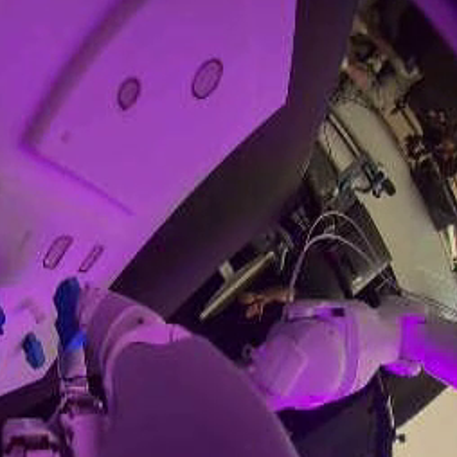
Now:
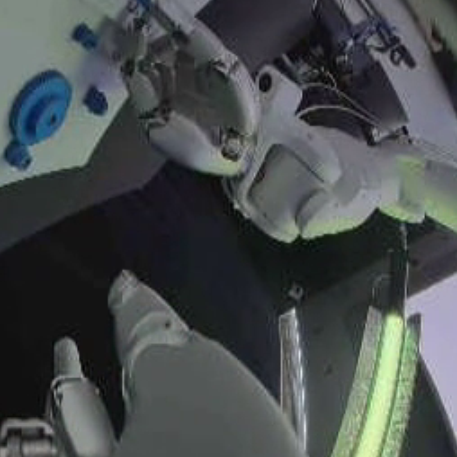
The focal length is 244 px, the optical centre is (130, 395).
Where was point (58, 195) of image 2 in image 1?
[18, 399]
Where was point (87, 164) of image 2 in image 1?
[48, 373]
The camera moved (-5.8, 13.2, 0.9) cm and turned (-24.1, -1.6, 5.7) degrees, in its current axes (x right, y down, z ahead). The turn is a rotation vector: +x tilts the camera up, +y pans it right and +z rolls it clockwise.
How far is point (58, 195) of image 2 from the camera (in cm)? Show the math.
In image 1: (18, 399)
Lens distortion: too large to triangulate
Depth ≈ 33.7 cm
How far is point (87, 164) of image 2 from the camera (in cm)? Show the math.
In image 1: (48, 373)
Lens distortion: too large to triangulate
Depth ≈ 31.8 cm
